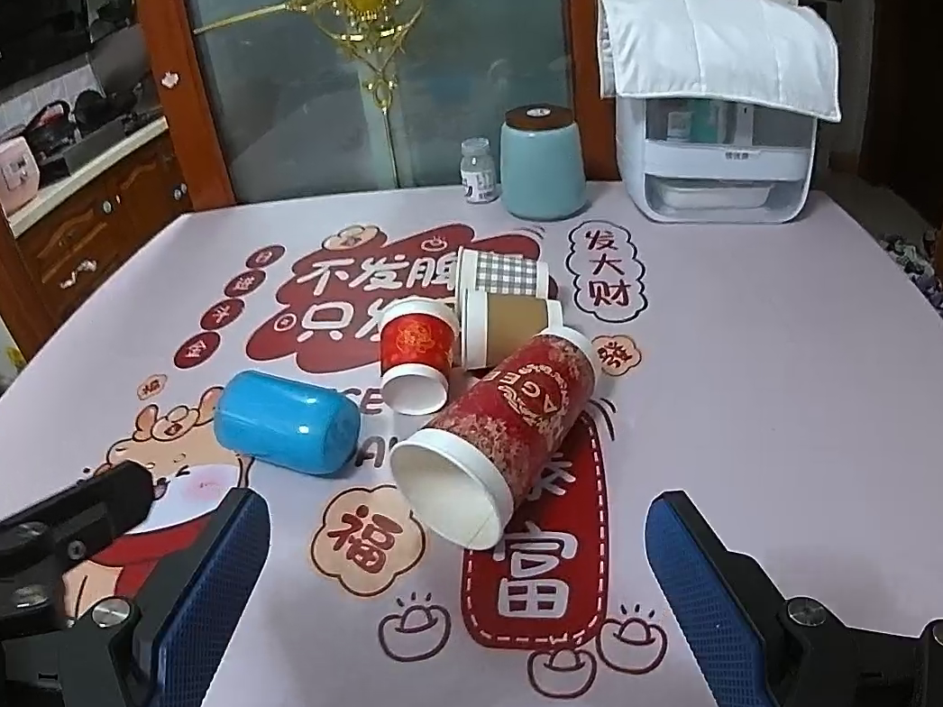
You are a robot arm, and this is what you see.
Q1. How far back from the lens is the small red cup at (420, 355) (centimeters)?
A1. 44.1 centimeters

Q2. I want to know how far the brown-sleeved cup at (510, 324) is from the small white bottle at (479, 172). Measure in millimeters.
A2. 382 millimeters

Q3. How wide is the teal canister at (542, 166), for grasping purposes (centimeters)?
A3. 11.1 centimeters

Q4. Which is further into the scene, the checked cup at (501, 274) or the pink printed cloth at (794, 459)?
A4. the checked cup

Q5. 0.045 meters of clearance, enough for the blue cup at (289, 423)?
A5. no

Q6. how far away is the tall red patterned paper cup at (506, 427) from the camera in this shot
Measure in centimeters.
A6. 33.9 centimeters

